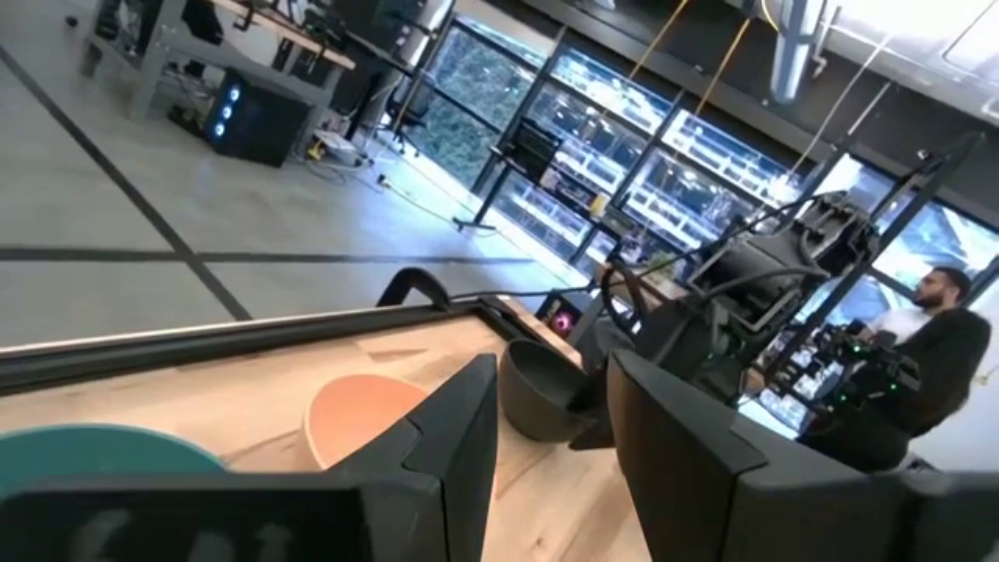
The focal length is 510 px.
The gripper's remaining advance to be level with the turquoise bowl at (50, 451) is 100 millimeters.
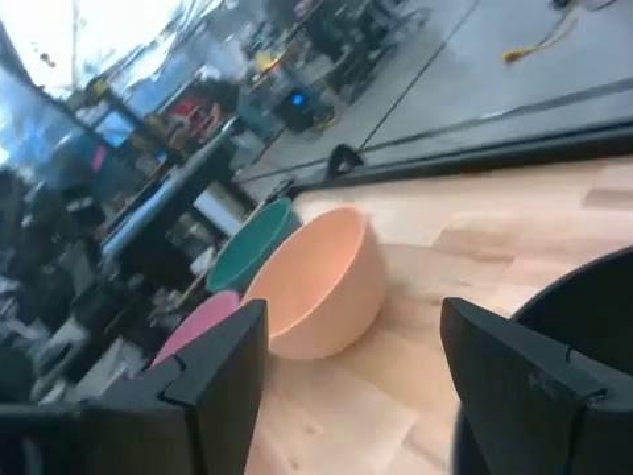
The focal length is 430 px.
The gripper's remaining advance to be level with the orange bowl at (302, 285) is 302 millimeters.
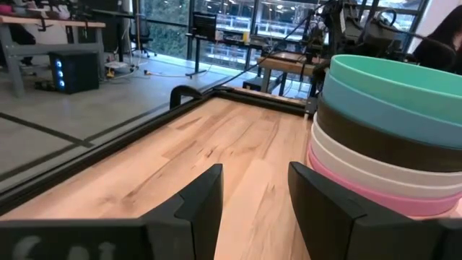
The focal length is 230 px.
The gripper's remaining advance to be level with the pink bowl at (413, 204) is 52 millimeters.
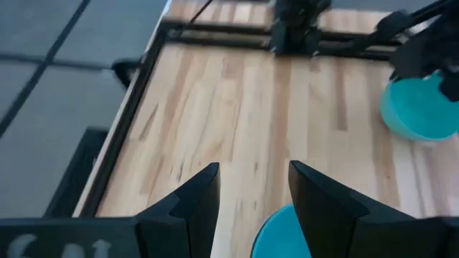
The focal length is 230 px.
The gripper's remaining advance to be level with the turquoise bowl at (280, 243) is 123 millimeters.
